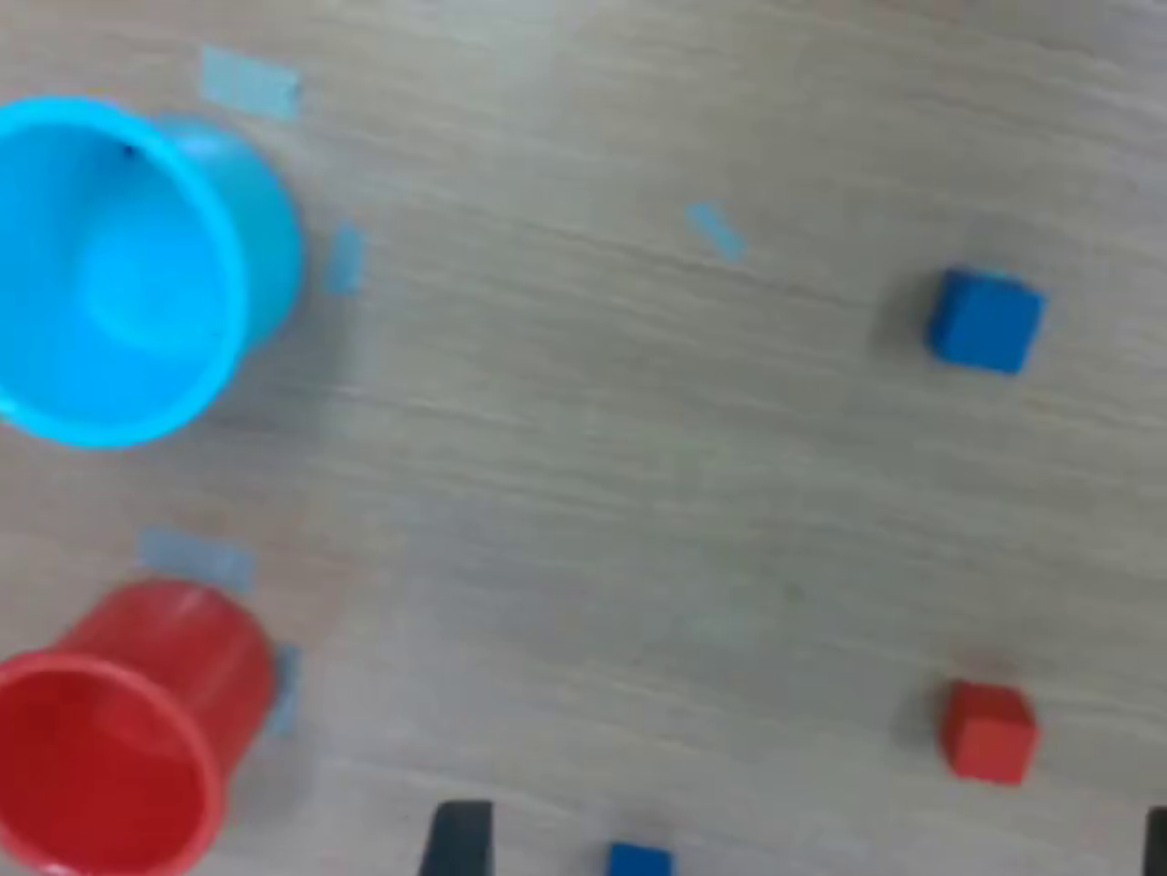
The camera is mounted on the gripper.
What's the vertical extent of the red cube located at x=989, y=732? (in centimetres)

2.7 cm

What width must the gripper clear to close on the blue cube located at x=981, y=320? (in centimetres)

3.0 cm

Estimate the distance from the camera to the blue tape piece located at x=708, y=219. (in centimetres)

36.8 cm

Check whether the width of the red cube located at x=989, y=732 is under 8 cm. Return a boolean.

True

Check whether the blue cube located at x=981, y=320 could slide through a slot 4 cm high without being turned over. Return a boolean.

True

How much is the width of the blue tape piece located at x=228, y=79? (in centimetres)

1.8 cm

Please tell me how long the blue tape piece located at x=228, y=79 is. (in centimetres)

3.4 cm

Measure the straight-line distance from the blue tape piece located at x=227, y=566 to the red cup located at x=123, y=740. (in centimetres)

9.0 cm

